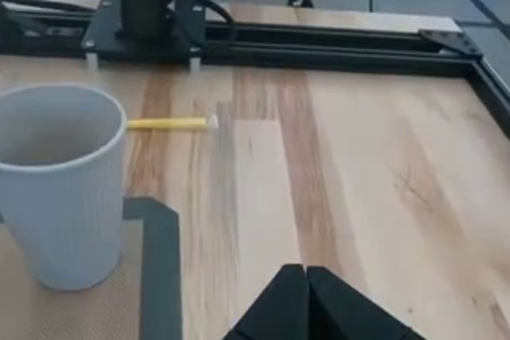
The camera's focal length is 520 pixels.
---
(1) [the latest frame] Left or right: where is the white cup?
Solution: left
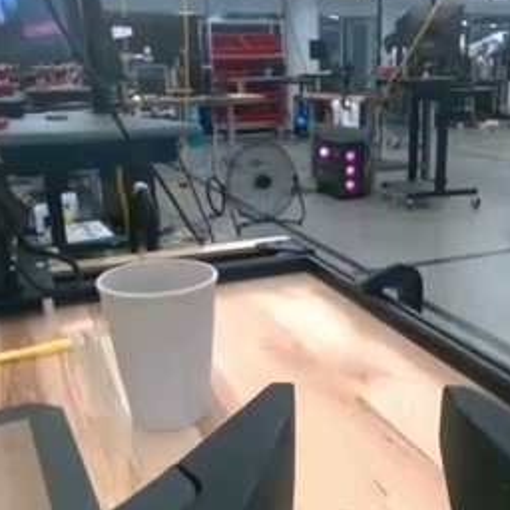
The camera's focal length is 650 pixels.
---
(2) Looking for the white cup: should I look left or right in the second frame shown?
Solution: left
